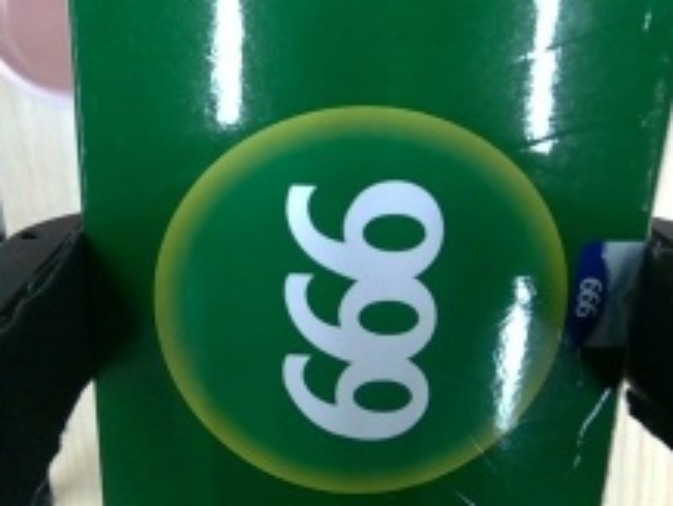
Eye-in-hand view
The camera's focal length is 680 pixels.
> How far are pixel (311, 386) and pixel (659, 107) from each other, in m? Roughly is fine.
Approx. 0.05 meters
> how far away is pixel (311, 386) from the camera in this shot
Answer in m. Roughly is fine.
Approx. 0.09 meters
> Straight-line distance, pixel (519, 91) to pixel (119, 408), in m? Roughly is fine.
Approx. 0.07 meters
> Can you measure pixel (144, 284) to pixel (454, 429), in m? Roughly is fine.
Approx. 0.05 meters
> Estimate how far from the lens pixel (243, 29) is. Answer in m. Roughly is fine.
Approx. 0.08 meters
